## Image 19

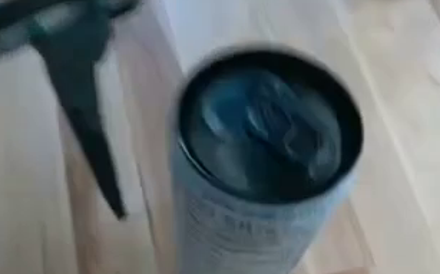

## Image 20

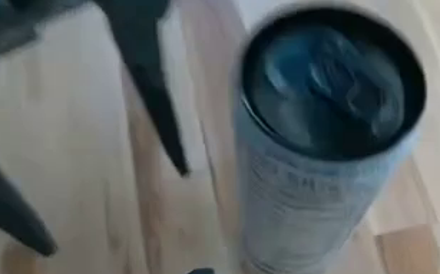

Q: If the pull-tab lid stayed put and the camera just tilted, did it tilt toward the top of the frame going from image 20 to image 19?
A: yes
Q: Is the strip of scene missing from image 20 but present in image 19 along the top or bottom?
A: top
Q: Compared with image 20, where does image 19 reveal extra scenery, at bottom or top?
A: top
